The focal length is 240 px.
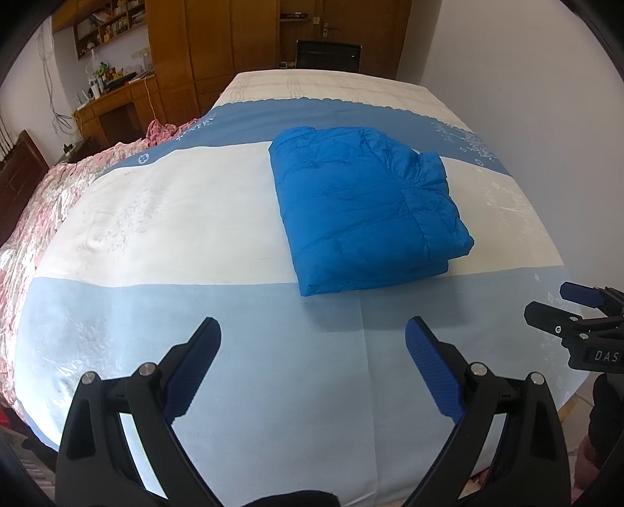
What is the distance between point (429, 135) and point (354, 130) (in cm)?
35.5

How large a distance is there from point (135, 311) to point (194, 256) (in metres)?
0.12

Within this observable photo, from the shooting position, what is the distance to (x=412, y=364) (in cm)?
25.1

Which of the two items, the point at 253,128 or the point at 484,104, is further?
the point at 484,104

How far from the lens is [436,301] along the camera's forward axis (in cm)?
29.8

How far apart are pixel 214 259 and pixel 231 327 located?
0.10 m

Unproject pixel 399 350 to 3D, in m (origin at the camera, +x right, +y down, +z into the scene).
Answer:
(0.104, 0.112, 0.260)

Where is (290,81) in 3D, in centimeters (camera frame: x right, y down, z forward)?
(-8.5, -68.2, 74.7)

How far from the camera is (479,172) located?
501mm

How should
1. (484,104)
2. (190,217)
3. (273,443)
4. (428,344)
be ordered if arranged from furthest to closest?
(484,104) > (190,217) > (273,443) > (428,344)

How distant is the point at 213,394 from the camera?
219mm

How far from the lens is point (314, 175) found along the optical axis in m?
0.33

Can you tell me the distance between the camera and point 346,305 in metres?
0.29

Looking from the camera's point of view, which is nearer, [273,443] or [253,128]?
[273,443]

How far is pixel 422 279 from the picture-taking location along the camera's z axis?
314 mm

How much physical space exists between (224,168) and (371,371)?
419 mm

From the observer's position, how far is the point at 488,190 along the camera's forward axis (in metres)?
0.46
